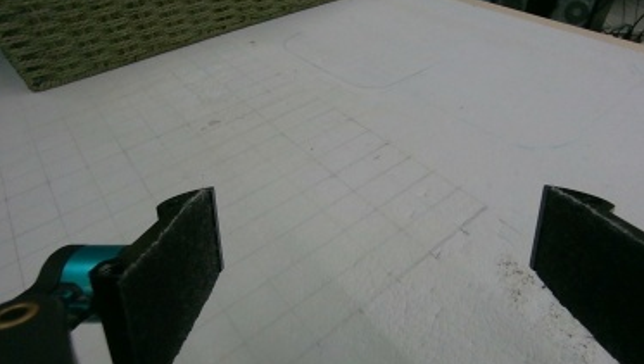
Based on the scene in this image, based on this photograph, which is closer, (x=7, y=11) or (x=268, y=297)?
(x=268, y=297)

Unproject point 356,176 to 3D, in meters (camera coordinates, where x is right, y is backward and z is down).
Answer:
(0.022, -0.232, -0.003)

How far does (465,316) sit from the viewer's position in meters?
0.160

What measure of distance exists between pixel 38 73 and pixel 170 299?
35.8 centimetres

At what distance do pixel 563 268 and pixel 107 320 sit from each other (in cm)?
9.6

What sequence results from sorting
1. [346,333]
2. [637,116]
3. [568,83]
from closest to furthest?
[346,333] → [637,116] → [568,83]

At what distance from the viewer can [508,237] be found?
0.624ft

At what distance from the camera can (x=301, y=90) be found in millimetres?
315

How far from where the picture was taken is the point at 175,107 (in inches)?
12.12

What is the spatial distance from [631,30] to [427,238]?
2038mm

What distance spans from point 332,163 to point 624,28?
2148 millimetres

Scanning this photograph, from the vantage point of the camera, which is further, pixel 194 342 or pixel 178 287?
pixel 194 342

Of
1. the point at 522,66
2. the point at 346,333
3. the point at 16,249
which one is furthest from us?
the point at 522,66

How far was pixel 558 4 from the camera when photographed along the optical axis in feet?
4.477

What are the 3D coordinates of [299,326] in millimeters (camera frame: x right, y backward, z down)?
(-10, -163, 64)

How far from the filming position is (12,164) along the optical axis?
0.267 meters

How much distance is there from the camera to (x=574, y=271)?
0.271 feet

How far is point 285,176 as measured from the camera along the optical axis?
9.31 inches

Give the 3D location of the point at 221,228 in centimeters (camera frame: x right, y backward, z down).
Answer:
(-5.5, -20.9, 2.6)

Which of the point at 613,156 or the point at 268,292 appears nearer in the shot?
the point at 268,292

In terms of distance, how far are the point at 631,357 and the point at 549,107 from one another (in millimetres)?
250

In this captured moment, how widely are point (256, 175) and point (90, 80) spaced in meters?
0.227

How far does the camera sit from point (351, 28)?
0.408 meters
